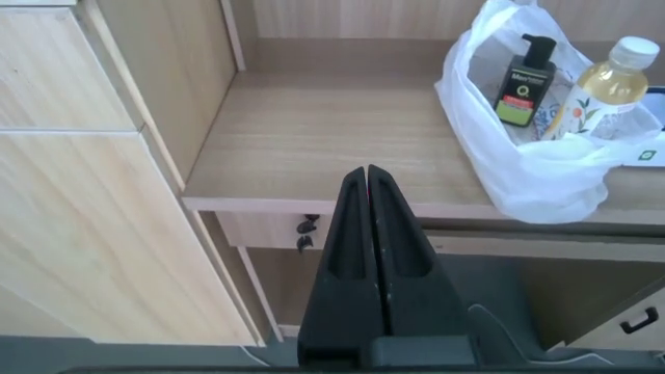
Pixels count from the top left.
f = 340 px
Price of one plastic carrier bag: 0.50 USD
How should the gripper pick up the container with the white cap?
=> Grip it gently and keep it upright.
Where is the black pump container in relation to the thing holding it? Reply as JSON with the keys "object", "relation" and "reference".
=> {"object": "black pump container", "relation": "in", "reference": "white plastic bag"}
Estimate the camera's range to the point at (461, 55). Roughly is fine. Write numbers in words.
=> Forty-four centimetres.
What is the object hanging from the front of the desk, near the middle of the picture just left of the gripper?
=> It is a set of dark keys in the drawer's lock.
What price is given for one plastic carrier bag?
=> The price given for one plastic carrier bag is 0.50 USD.
